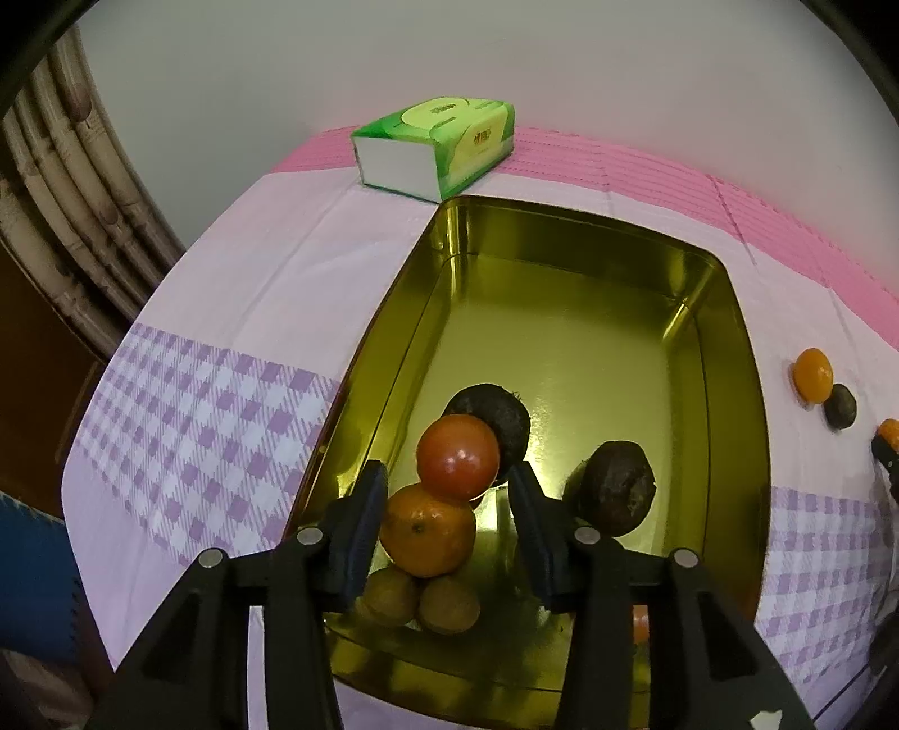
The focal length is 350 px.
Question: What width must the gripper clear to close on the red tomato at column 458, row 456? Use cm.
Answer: Approximately 2.9 centimetres

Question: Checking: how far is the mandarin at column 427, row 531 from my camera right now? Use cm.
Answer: Approximately 11.7 centimetres

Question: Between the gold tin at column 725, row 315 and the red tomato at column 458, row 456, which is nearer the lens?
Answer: The red tomato

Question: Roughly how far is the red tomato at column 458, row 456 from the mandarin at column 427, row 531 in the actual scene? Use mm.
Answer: Approximately 32 millimetres

